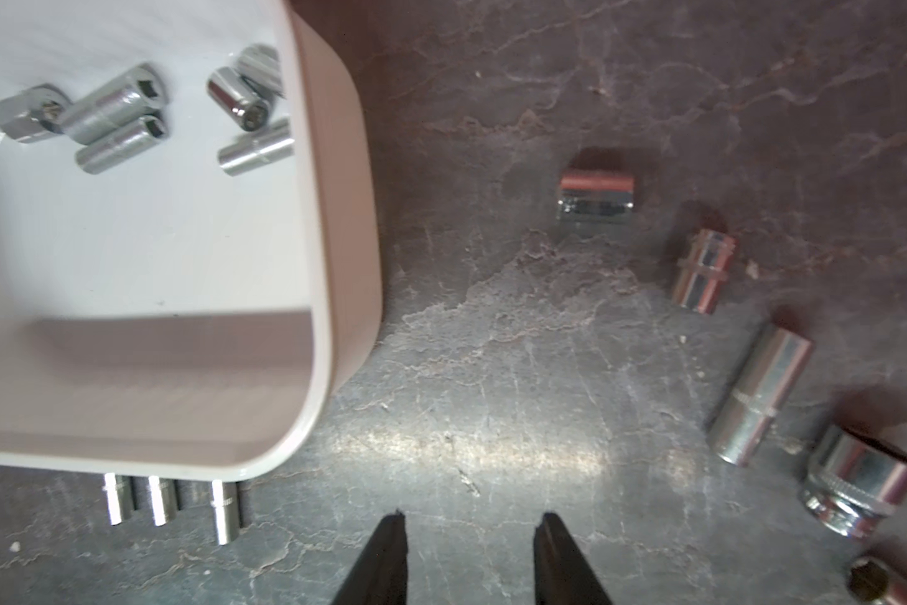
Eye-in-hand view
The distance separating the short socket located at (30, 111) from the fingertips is 27.6 centimeters.
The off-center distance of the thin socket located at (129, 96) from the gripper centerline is 15.0 centimeters left.
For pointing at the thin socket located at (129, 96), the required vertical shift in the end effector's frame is up.
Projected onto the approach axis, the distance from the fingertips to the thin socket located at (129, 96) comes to 14.1 centimeters.
